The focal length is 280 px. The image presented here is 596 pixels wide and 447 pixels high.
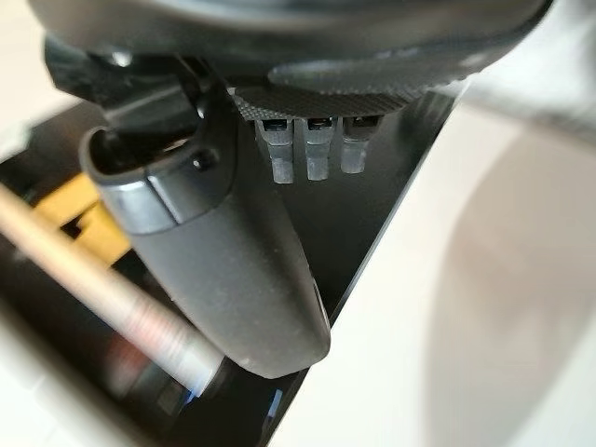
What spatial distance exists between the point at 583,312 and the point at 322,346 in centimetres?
39.1

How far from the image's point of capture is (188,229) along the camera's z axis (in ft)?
0.203

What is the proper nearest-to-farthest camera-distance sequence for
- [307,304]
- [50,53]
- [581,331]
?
[50,53], [307,304], [581,331]

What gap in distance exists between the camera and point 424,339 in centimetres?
30.6

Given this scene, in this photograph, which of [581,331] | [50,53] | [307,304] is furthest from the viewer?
[581,331]

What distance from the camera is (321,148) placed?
15.3 centimetres

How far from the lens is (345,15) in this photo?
0.043 m

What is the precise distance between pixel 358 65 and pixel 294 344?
3.39 inches

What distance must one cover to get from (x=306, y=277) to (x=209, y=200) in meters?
0.046

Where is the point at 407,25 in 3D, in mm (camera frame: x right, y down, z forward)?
(17, -33, 45)

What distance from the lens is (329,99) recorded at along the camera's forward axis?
67 millimetres

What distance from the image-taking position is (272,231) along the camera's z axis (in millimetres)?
76

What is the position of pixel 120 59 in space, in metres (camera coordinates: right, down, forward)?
(-0.031, -0.031, 0.050)

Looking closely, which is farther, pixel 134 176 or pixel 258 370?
pixel 258 370

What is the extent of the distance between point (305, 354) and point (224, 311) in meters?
0.044

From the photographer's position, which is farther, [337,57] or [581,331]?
[581,331]

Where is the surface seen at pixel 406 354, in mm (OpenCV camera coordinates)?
(114, 126, 295)

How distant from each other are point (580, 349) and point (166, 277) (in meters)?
0.422

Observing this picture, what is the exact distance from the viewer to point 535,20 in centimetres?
4.8

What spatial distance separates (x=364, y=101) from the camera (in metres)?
0.067

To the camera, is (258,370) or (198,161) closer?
(198,161)

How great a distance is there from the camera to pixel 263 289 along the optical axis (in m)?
0.079

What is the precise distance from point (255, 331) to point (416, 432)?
0.252m
